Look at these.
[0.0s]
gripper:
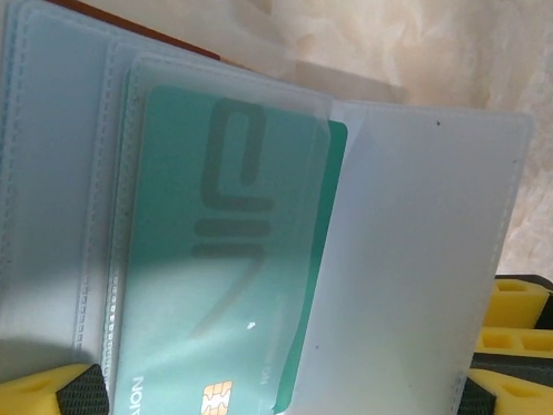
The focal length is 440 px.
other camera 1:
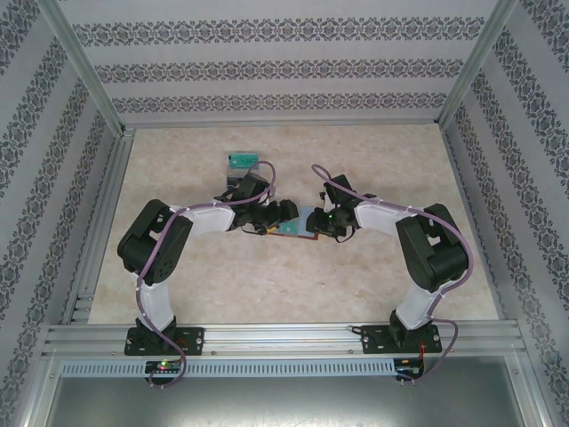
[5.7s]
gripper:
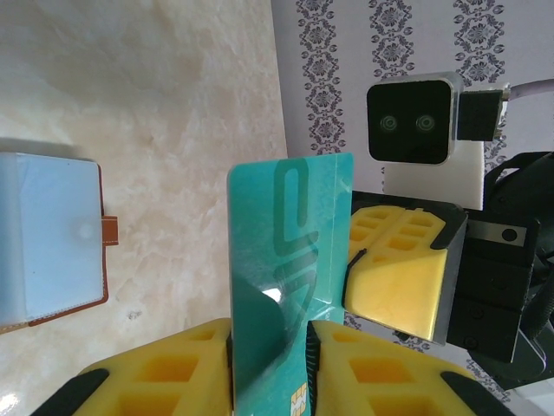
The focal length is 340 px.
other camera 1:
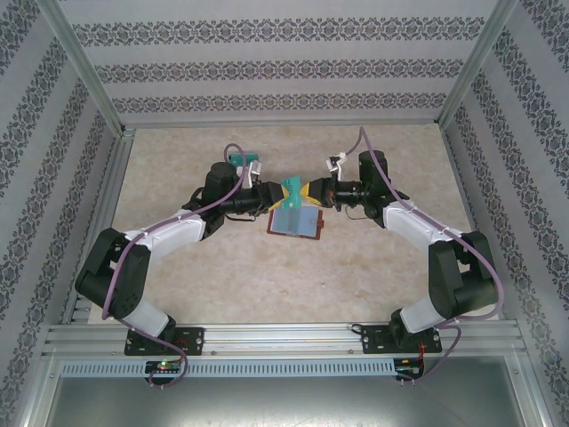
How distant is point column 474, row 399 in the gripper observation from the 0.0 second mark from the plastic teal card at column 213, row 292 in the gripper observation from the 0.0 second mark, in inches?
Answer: About 2.3 in, straight-line.
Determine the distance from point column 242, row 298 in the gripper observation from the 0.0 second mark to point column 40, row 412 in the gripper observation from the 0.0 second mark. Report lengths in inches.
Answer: I'd say 2.0 in.
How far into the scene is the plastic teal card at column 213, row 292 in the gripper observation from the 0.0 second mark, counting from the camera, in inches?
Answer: About 4.0 in.
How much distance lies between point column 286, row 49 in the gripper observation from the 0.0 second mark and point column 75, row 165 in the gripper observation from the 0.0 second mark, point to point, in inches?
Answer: They're about 2.7 in apart.
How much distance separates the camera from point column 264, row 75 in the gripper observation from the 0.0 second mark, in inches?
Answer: The camera is 4.7 in from point column 264, row 75 in the gripper observation from the 0.0 second mark.
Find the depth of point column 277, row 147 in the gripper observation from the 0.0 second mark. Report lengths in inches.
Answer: The camera is 4.2 in from point column 277, row 147 in the gripper observation from the 0.0 second mark.
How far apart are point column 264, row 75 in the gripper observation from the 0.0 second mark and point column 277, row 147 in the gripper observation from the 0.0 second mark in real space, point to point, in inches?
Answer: Straight line: 0.9 in.
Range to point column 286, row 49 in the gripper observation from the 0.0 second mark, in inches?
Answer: Roughly 4.9 in from the viewpoint.
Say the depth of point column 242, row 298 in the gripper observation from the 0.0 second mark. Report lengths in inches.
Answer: Estimated at 4.3 in.
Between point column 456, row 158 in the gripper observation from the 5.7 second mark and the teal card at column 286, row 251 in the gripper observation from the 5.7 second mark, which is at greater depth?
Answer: The more distant is point column 456, row 158 in the gripper observation from the 5.7 second mark.
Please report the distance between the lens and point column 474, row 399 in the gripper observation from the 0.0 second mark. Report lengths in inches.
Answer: 3.2 in or so.
